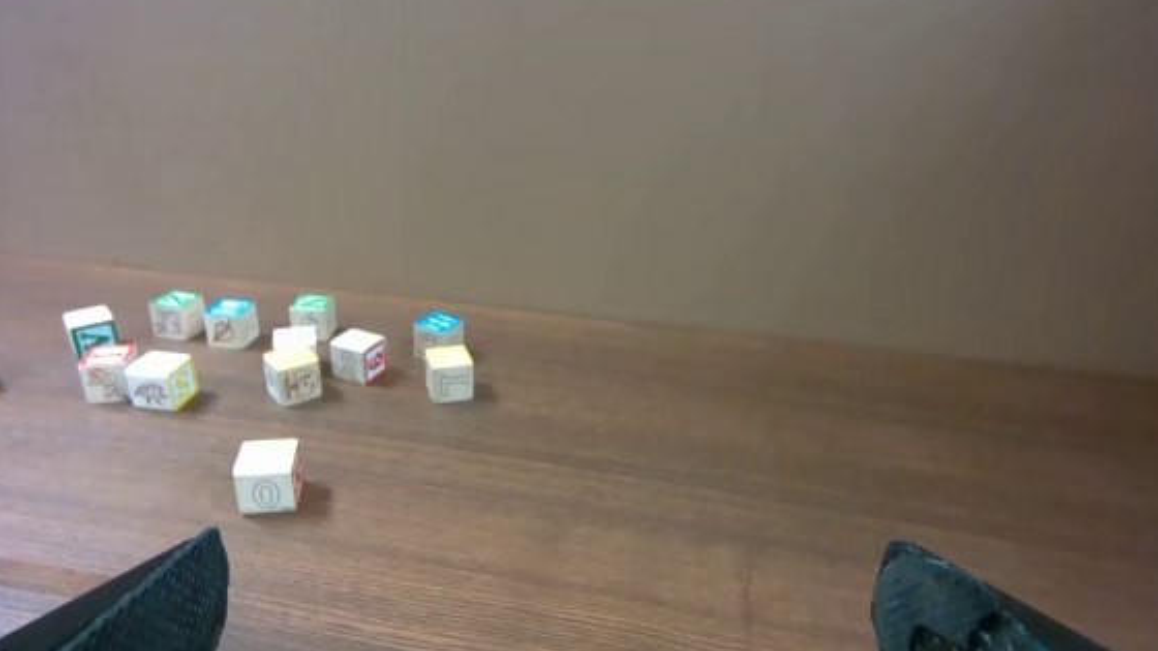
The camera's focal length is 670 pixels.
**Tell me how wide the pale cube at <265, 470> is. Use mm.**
Something like 34 mm.

